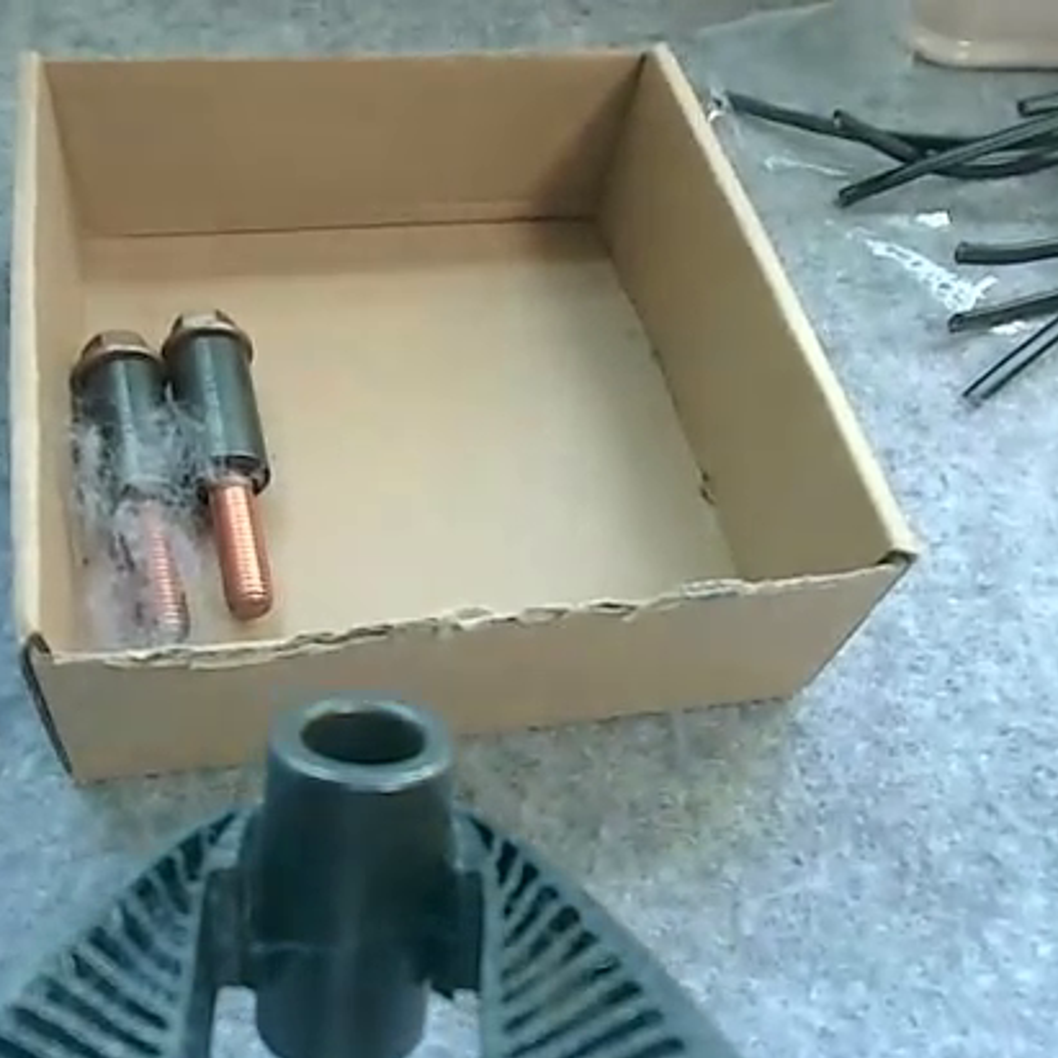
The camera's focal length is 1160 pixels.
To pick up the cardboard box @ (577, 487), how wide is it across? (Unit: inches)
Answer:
Maybe 6.0 in.
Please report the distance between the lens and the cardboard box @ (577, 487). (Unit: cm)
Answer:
Maybe 26.9 cm.
